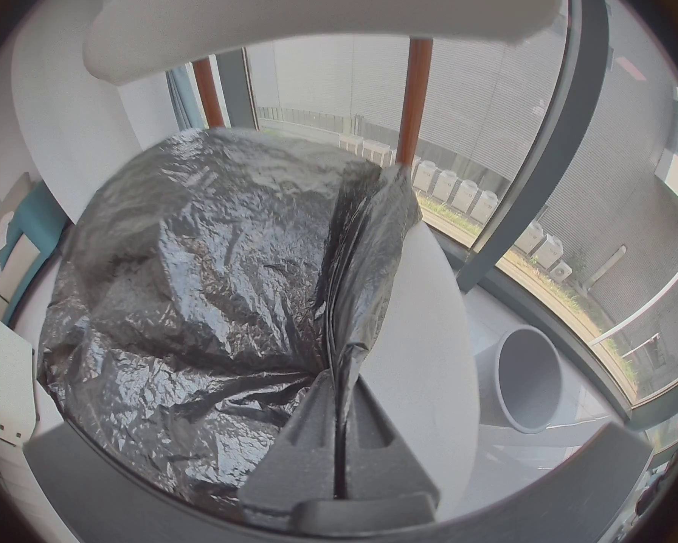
<question>Estimate the camera's range to the spot at column 467, row 144. Answer in millimeters. Number only.</question>
<answer>452</answer>
<question>Guess how far the spot at column 353, row 111 is from the lens. Answer in millimeters. Number only.</question>
<answer>602</answer>
<question>Where along the depth axis is the spot at column 466, row 223, counting from the camera, in millimeters? Number only.</question>
<answer>621</answer>
